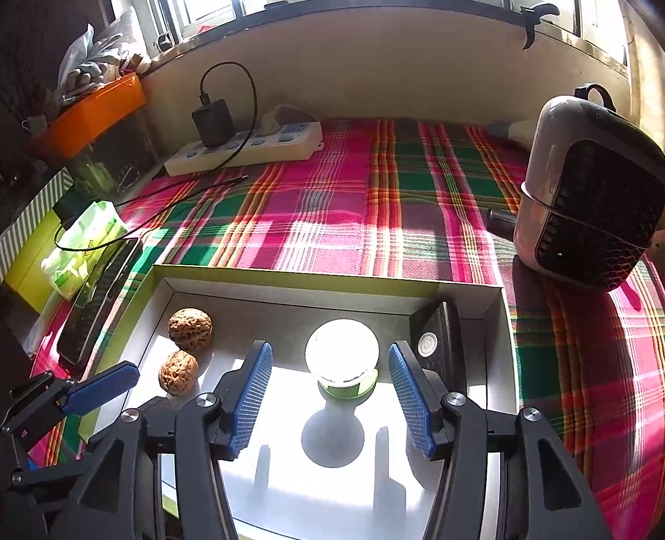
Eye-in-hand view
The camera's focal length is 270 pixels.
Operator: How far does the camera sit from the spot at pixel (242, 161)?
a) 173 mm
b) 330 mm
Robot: b
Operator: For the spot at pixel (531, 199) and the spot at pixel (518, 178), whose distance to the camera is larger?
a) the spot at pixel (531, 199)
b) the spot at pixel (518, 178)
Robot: b
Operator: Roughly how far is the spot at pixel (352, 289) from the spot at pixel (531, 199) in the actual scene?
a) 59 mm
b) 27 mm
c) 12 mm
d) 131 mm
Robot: d
